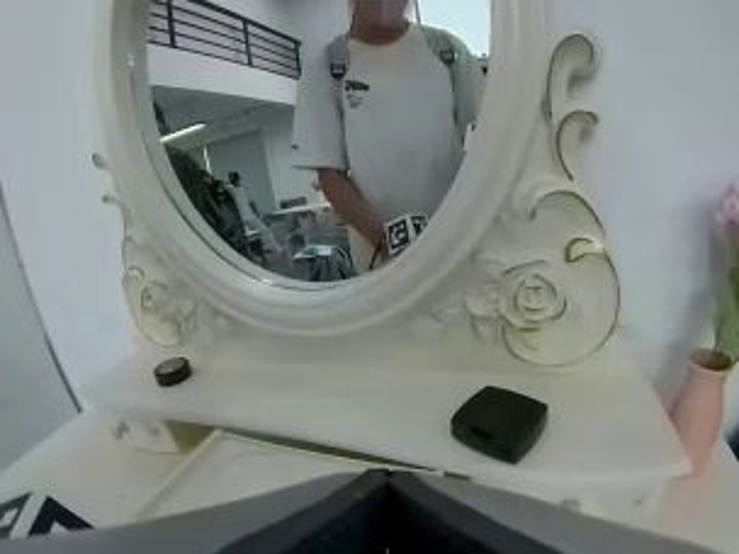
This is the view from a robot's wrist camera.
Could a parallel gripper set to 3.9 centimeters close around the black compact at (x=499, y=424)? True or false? False
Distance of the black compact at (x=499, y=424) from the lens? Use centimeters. 28.3 centimeters
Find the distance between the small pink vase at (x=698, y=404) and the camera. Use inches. 10.8 inches
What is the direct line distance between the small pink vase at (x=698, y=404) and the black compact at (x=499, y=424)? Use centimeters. 20.1 centimeters
